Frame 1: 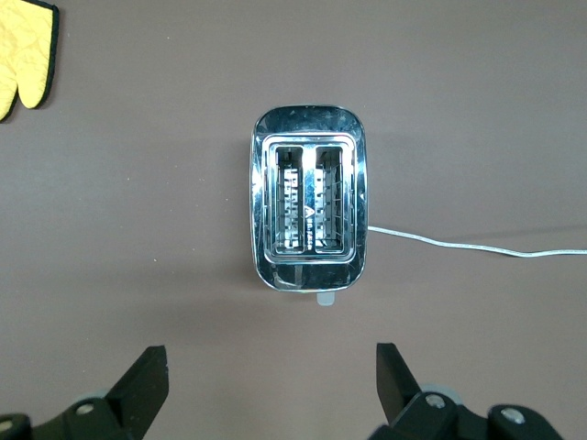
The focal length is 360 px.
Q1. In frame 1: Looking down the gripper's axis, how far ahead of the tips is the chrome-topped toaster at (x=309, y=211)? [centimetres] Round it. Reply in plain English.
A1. The chrome-topped toaster at (x=309, y=211) is 31 centimeters ahead.

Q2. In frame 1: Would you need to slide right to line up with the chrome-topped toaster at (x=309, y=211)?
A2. yes

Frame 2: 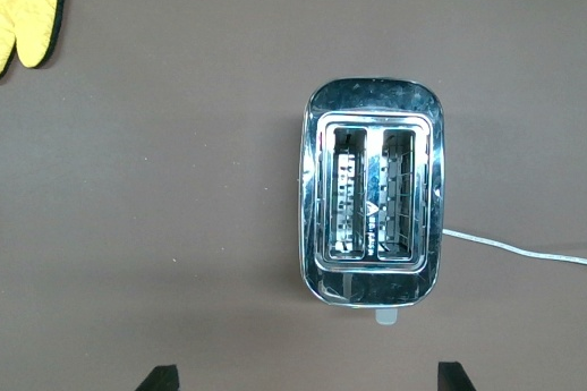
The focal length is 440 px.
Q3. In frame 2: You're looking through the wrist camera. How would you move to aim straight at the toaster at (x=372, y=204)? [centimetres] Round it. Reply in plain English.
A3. The move is 5 centimeters to the right and 3 centimeters up.

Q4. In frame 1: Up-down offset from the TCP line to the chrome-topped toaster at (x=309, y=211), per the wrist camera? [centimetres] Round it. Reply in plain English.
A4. Around 4 centimeters up, I think.

